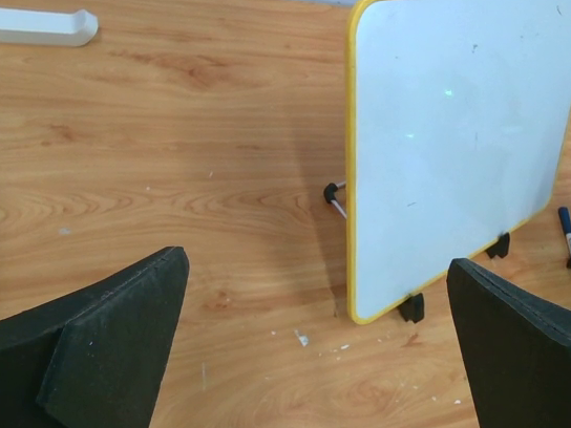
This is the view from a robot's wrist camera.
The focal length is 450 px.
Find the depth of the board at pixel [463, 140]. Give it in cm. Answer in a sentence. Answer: In this image, the depth of the board at pixel [463, 140] is roughly 39.4 cm.
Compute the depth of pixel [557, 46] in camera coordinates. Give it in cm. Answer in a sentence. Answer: The camera is separated from pixel [557, 46] by 42.8 cm.
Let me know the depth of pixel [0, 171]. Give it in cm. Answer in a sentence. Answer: Measured from the camera, pixel [0, 171] is 41.6 cm away.
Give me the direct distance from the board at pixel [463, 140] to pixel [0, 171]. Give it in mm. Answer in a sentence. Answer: The actual distance between the board at pixel [463, 140] and pixel [0, 171] is close to 413 mm.
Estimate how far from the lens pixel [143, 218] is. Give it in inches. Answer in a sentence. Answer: Relative to the camera, pixel [143, 218] sits at a depth of 17.0 in.
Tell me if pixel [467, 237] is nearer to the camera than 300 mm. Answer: no
